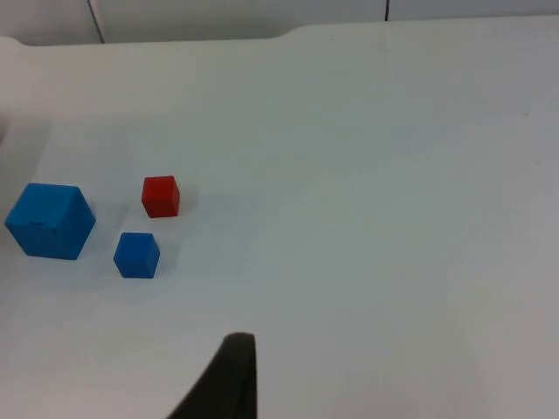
Which side, right or left, should the arm veer to deliberately nudge the red block at column 160, row 194?
A. right
B. left
Answer: B. left
In a left-right mirrored copy of this photo, which side shows the small blue block at column 136, row 255, left or right?
A. right
B. left
Answer: A. right
Does moving the red block at column 160, row 194 to the image centre require increasing its x-coordinate?
A. no
B. yes
Answer: B. yes
To slide the small blue block at column 136, row 255 toward the centre of the photo, which side of it should I push, right or left?
A. left
B. right
Answer: A. left
